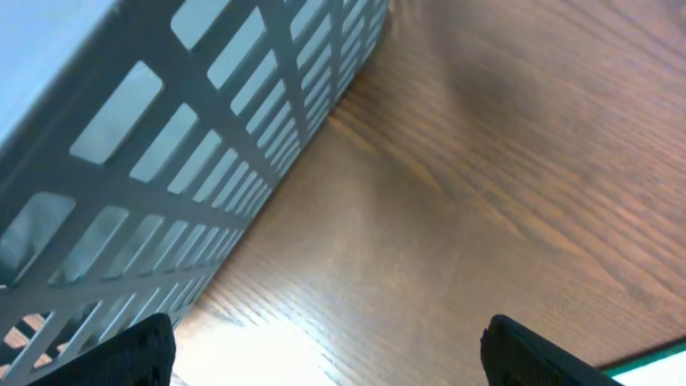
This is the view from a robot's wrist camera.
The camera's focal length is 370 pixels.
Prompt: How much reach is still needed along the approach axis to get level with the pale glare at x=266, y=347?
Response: 14.8 centimeters.

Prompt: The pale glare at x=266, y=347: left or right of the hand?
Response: Left.

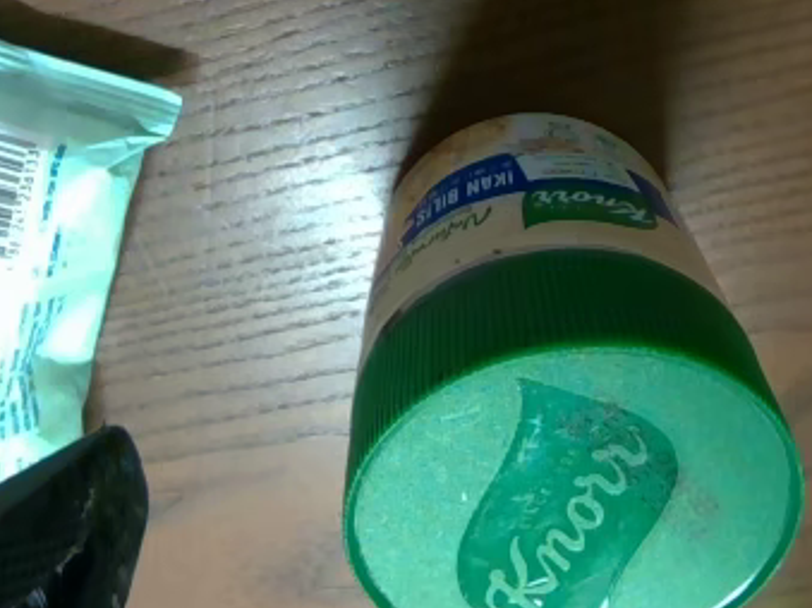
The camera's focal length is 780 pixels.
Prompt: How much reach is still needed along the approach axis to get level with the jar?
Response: 0.7 centimeters.

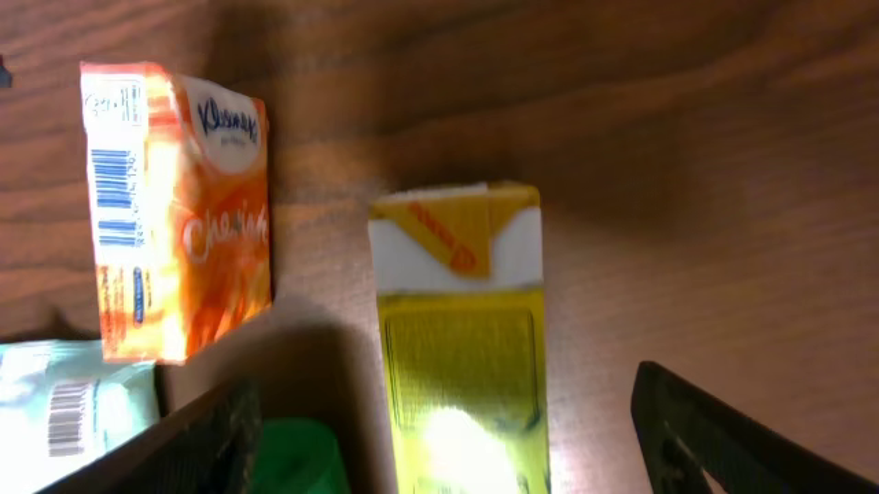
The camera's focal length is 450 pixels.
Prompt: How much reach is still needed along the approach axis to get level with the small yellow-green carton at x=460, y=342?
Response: 1.0 centimeters.

